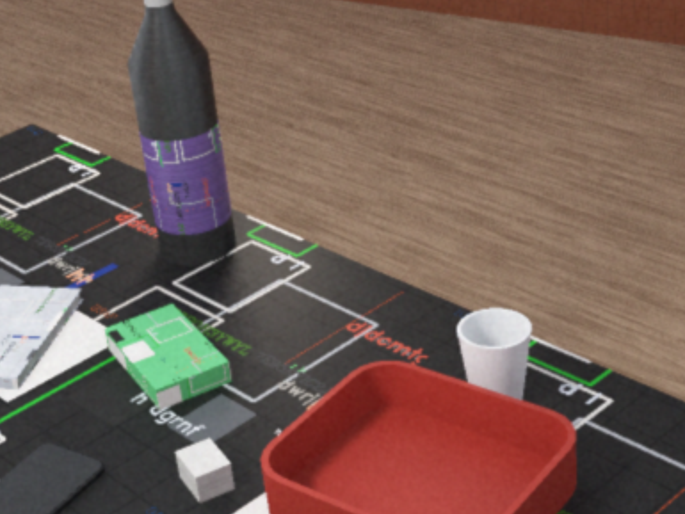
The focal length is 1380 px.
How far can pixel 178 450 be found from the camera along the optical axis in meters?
1.205

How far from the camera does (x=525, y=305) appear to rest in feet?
9.589

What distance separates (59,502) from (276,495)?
0.200 m

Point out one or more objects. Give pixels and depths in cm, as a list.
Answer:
- block [205,470]: 117.8 cm
- phone [15,509]: 118.4 cm
- box [168,356]: 134.3 cm

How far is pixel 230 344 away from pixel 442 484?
1.042 ft

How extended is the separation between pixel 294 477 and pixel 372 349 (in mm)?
209

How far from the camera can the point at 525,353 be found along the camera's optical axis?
123.5 centimetres

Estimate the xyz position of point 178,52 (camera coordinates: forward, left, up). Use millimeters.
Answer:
(1434, 171, 214)

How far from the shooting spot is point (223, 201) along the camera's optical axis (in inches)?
60.39

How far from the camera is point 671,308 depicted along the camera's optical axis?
286.2cm

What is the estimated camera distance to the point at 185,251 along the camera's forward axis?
60.58 inches

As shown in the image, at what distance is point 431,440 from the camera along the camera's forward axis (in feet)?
4.031

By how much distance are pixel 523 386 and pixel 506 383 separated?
58 millimetres

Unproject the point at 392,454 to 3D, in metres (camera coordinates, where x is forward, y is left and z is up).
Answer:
(1.216, -0.044, -0.174)

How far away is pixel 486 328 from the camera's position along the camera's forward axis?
1.274 m
